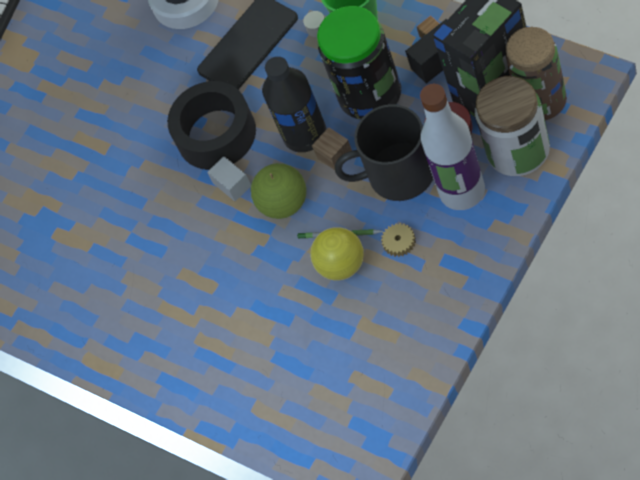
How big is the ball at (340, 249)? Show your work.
Actual size ≈ 6.7 cm
Edges: (318, 272), (355, 235)
Size in the image = √((355 − 318)² + (272 − 235)²) = 52 px
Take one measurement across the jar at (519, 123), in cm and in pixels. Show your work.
Actual size ≈ 8.1 cm
Edges: (480, 134), (543, 118)
Size in the image = √((543 − 480)² + (134 − 118)²) = 65 px
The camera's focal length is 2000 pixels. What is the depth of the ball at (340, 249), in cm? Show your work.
Depth = focal length × actual size / size in the image = 2000 × 6.7 / 52 = 257.7 cm
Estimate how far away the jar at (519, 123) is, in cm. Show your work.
Depth = focal length × actual size / size in the image = 2000 × 8.1 / 65 = 249.2 cm
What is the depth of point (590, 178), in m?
3.48
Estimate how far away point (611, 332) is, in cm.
333.6
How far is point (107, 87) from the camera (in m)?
2.77
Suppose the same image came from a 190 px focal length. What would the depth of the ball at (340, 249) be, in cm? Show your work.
Depth = focal length × actual size / size in the image = 190 × 6.7 / 52 = 24.5 cm
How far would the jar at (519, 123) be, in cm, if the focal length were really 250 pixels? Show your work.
Depth = focal length × actual size / size in the image = 250 × 8.1 / 65 = 31.2 cm
